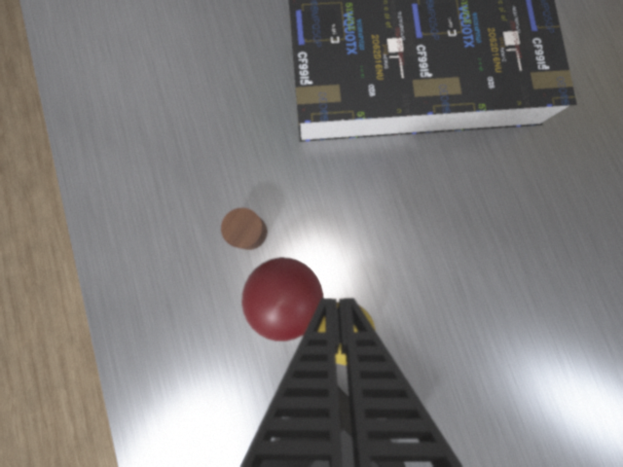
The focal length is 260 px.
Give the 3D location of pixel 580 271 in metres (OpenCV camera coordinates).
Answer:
(0.224, 0.032, 0.213)

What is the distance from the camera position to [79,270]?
0.206 metres

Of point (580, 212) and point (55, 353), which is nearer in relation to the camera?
point (580, 212)

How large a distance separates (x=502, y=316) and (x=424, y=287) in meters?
0.067

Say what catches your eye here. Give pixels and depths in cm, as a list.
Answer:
- ball [281, 298]: 15.1 cm
- cylinder [243, 229]: 18.6 cm
- book [425, 66]: 19.9 cm

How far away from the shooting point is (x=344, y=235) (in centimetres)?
21.3

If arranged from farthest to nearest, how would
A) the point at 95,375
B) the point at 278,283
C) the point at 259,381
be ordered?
the point at 95,375, the point at 259,381, the point at 278,283

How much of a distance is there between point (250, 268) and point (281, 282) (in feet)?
0.206

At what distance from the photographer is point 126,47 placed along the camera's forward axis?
23.0 centimetres

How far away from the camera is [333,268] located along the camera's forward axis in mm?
210

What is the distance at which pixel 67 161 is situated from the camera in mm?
217

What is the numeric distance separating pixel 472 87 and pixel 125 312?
32.5 cm

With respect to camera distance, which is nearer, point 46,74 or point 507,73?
point 507,73

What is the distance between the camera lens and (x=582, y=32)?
23.9cm

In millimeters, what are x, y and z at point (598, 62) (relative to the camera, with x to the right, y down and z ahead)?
(264, -157, 236)

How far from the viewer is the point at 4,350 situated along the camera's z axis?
2.707ft

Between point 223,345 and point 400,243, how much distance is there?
0.540ft

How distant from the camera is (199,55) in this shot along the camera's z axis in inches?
9.07
